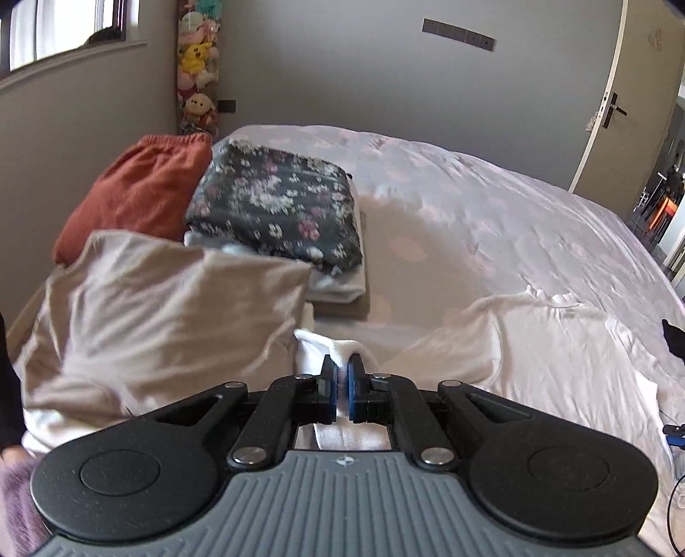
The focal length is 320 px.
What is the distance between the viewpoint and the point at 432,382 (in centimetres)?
39.7

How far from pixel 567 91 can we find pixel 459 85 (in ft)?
2.41

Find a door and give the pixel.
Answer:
(617, 99)

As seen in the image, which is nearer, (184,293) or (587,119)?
(184,293)

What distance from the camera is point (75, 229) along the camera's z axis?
36.7 centimetres

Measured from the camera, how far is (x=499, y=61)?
1.35 meters

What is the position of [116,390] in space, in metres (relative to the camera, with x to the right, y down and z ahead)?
(-0.177, 0.081, 0.193)

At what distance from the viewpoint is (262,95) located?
1692mm

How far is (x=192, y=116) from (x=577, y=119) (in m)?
2.42

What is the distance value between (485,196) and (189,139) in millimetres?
795

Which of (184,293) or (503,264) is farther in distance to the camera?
(503,264)

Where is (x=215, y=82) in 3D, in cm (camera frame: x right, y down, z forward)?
(-79.2, -126.3, 156.4)

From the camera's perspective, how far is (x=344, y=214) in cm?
42.9

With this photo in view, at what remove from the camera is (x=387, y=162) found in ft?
2.96

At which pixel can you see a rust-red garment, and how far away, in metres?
(141, 188), 0.400 metres

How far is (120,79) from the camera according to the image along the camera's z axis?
3.363ft

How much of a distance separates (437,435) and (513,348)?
0.46m

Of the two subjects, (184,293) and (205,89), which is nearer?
(184,293)

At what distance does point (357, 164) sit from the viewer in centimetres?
86.3
